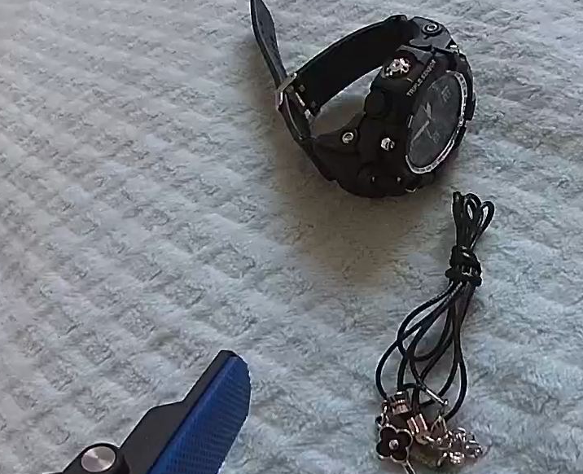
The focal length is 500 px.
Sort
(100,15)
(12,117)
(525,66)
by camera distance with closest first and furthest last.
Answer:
(525,66), (12,117), (100,15)

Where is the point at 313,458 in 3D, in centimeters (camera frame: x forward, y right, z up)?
(14.2, 0.4, -6.7)

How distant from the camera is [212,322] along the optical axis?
0.170 meters

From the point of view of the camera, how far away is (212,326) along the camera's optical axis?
0.556ft

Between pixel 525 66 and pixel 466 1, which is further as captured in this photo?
pixel 466 1

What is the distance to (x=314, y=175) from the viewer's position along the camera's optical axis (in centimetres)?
18.8

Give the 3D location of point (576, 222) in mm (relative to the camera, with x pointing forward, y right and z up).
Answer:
(150, 97, 5)

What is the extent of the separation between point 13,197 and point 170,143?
0.314 ft

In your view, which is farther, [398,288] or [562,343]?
[398,288]

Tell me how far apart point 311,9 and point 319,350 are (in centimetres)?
16.7

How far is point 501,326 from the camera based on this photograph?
0.143 m

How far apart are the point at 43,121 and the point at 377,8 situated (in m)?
0.187

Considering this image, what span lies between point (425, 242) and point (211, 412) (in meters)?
0.094

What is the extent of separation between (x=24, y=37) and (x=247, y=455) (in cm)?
31.5

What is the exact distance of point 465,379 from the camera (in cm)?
13.7

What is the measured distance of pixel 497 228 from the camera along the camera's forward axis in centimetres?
15.8

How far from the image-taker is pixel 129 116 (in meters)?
0.228

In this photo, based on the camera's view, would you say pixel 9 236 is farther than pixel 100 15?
No

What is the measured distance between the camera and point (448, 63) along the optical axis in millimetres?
151

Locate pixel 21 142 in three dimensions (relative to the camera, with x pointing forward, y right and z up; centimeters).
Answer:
(24.6, -15.4, 4.9)

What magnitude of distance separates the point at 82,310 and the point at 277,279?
0.273ft

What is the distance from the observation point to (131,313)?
18.1 cm

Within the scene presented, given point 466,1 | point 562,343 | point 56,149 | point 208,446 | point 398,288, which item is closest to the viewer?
point 208,446
